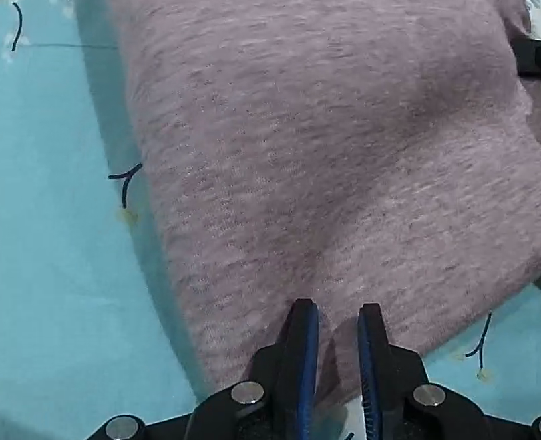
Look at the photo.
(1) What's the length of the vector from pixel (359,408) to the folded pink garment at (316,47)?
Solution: Estimated: 11.9 centimetres.
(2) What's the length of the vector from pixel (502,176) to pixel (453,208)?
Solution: Estimated: 2.8 centimetres.
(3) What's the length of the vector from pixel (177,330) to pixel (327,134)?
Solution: Estimated: 7.7 centimetres.
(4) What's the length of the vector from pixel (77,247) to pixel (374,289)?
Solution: Estimated: 9.7 centimetres.
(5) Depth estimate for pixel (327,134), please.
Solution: Estimated at 11.0 centimetres.
